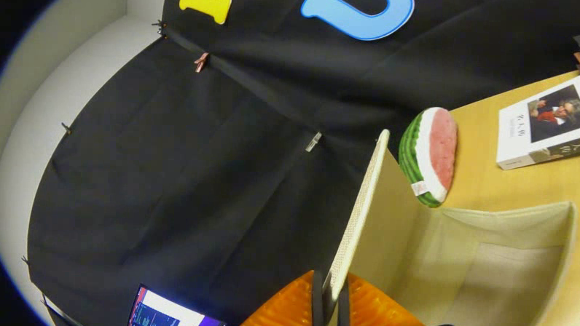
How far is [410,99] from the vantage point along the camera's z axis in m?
0.764

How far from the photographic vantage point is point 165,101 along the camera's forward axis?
44.25 inches

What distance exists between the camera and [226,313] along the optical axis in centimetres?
85.8

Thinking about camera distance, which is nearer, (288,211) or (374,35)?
(374,35)

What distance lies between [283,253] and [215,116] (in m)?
0.830

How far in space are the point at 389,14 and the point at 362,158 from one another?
79.1cm

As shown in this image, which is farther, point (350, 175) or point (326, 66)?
point (350, 175)

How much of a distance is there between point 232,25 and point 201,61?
1.244 ft

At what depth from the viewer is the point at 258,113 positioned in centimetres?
121.1

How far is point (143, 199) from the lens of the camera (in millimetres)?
957

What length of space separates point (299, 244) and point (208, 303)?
0.553 meters

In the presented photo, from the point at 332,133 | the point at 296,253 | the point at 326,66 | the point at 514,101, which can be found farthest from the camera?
the point at 332,133

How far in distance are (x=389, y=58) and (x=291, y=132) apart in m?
0.654

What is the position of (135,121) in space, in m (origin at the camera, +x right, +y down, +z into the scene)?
(-0.829, -0.259, 1.055)

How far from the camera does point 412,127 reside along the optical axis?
1.967 ft

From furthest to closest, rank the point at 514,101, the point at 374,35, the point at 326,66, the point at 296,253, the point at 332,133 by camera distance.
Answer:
the point at 332,133, the point at 296,253, the point at 326,66, the point at 374,35, the point at 514,101

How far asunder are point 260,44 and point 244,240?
1001mm

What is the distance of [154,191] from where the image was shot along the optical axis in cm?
98.0

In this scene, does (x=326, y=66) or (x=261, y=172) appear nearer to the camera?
(x=326, y=66)

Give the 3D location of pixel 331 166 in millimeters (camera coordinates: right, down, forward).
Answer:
(210, 18, 1191)

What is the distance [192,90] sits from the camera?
117.7cm

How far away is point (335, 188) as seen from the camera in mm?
1157

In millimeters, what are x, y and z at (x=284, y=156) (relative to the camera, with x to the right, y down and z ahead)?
(-28, -35, 1168)
